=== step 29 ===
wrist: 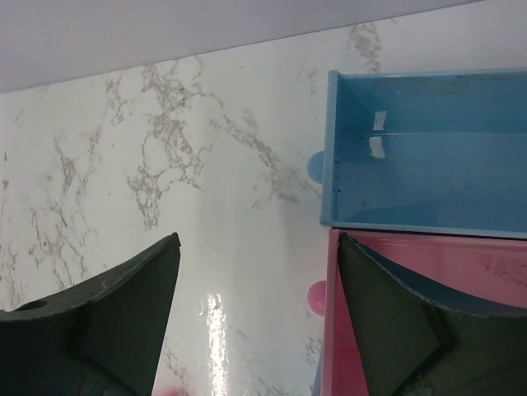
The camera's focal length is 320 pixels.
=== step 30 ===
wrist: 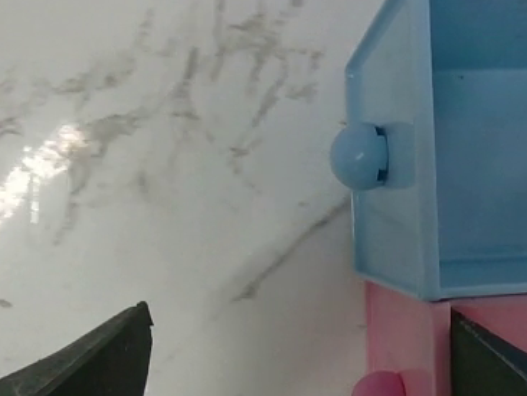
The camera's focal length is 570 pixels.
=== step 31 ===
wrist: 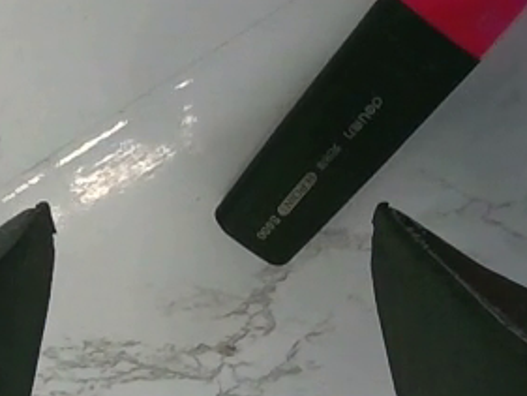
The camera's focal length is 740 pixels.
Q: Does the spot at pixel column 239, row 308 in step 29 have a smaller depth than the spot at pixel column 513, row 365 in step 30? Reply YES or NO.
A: NO
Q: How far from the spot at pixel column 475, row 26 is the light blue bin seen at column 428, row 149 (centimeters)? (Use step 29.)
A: Around 9 centimetres
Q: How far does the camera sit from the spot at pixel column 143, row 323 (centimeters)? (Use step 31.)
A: Around 22 centimetres
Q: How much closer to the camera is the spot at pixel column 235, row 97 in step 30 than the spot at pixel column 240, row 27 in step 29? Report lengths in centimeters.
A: 3 centimetres
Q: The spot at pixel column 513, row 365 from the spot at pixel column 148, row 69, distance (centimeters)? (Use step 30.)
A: Around 15 centimetres
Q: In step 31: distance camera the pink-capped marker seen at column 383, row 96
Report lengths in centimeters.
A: Around 17 centimetres
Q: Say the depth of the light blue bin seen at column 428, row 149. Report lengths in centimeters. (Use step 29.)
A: Around 20 centimetres
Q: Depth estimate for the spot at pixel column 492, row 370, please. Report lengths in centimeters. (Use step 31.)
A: Around 9 centimetres
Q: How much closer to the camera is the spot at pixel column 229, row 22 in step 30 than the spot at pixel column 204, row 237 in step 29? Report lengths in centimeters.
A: 4 centimetres
